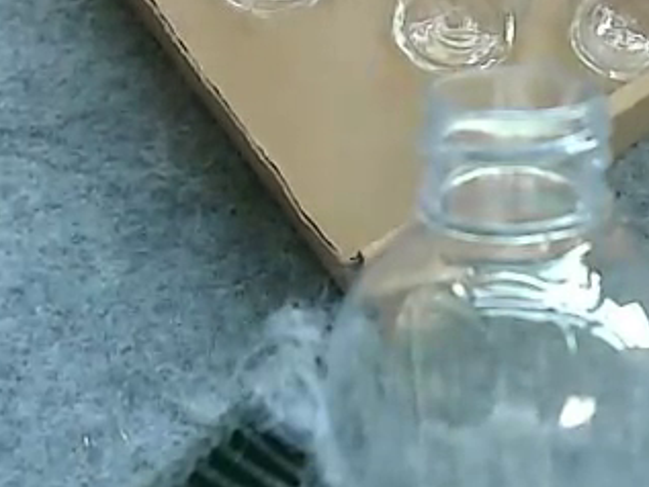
How far apart are the spot at pixel (17, 43) and the spot at pixel (7, 449) in real space, point to point in centimetres? Answer: about 11.7cm
From this vantage point, how far off is the spot at pixel (596, 17) in centimetres? Answer: about 24.6cm
Estimate the real-world distance between the spot at pixel (33, 244) and the spot at pixel (641, 154). (in centimetres) Answer: about 16.5cm
Checking: how far is the spot at pixel (336, 68) from my camera right now in centimetres? Answer: about 26.6cm
Depth comparison between the spot at pixel (17, 43) and the spot at pixel (7, 449): which is farther? Answer: the spot at pixel (17, 43)
Depth reading at the spot at pixel (164, 234) in centimetres? Answer: about 24.9cm
Estimate how far from the lens the spot at pixel (641, 154) is. (in centimetres) Answer: about 25.0cm
